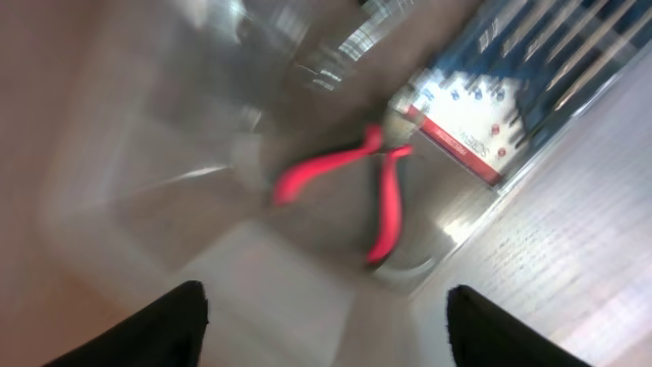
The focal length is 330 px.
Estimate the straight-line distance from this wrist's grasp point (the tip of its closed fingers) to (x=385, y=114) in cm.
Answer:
12.8

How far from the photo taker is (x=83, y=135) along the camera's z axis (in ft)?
0.770

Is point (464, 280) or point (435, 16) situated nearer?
point (435, 16)

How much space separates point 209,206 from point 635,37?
10.23 inches

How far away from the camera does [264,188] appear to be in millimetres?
219

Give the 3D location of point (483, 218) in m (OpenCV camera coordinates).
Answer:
(0.093, 0.021, 0.198)

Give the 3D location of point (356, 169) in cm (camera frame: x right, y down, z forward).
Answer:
(1.7, -0.9, 20.5)

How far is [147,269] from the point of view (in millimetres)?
253

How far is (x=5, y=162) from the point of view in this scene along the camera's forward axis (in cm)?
25.2

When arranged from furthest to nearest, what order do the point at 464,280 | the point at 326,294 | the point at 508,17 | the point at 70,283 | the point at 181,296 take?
1. the point at 70,283
2. the point at 326,294
3. the point at 464,280
4. the point at 508,17
5. the point at 181,296

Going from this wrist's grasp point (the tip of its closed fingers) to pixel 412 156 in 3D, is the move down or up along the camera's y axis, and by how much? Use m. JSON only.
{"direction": "up", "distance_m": 0.050}

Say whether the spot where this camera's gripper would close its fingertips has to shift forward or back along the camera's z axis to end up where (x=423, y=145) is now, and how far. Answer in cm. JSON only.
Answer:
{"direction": "forward", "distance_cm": 9.9}

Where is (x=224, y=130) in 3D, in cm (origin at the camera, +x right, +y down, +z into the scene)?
(-6.7, -3.4, 21.5)

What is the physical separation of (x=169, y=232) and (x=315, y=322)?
124 mm

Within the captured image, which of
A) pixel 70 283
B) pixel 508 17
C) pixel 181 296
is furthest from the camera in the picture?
pixel 70 283

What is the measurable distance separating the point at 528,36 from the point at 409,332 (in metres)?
0.193

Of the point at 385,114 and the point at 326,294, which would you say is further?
the point at 326,294

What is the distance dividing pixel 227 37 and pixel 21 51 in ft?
0.505

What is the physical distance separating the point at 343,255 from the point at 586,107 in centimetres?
16.1

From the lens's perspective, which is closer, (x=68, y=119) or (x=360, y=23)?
(x=360, y=23)

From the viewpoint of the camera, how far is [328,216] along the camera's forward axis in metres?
0.216

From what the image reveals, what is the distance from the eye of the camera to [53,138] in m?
0.240

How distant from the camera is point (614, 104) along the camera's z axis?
172 millimetres

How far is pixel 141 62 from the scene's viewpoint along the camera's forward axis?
21.5 centimetres

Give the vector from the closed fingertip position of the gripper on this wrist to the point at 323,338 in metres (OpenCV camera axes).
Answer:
(-0.002, 0.078, 0.143)

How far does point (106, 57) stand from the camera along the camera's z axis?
0.716ft

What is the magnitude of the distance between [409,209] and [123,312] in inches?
9.54
